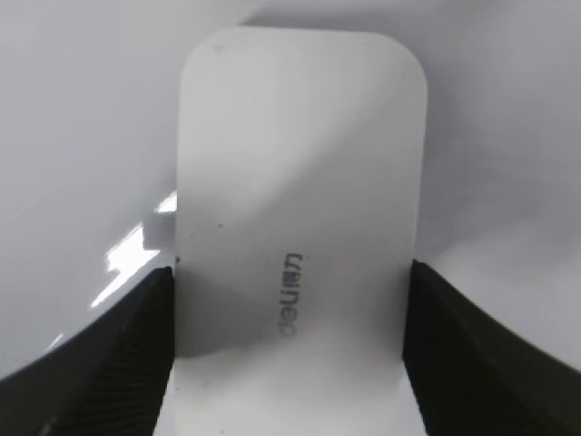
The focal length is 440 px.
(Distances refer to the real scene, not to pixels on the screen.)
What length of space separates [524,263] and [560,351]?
0.129ft

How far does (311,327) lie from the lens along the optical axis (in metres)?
0.113

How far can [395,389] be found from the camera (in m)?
0.117

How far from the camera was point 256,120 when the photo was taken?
0.351ft

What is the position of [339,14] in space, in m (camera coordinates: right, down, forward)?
(0.015, -0.060, 0.145)

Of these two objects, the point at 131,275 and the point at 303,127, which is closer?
the point at 303,127

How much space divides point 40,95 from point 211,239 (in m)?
0.084

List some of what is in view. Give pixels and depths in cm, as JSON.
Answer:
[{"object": "eraser", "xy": [300, 228], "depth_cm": 11.0}]

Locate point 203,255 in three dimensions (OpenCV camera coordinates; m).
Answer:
(-0.022, 0.014, 0.111)

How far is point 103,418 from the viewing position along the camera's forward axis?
72 mm

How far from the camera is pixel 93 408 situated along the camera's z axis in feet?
0.225

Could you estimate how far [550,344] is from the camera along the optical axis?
17.0 cm

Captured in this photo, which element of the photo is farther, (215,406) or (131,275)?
(131,275)

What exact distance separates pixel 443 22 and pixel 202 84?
88 millimetres

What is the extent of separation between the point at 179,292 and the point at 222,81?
0.176ft

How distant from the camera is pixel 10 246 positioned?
157 mm

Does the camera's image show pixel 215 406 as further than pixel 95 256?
No

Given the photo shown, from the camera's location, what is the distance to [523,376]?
0.070m
